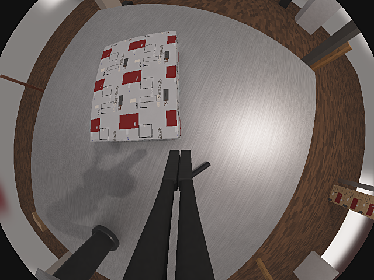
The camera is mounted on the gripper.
1. Are the camera and the box near (137, 91) separated by more than 3.1 in?
(A) Yes
(B) No
A
2. Are the camera and the point at (153, 83) separated by more than 3 in?
(A) No
(B) Yes
B
3. Are the camera and the point at (94, 122) separated by more than 4 in?
(A) Yes
(B) No
A
4. Are the camera and the point at (249, 93) separated by more than 14 in?
(A) No
(B) Yes
A
5. Are the camera and the point at (221, 5) separated by more than 26 in?
(A) Yes
(B) No
A
6. Are the camera and the point at (239, 135) separated by more than 7 in?
(A) Yes
(B) No
A
7. From where this photo was taken, how far away is the point at (209, 189)?
(A) 5 in
(B) 2 in
(C) 9 in
(D) 3 in
C
8. Depth reading at the point at (168, 30)?
(A) 5 in
(B) 10 in
(C) 3 in
B
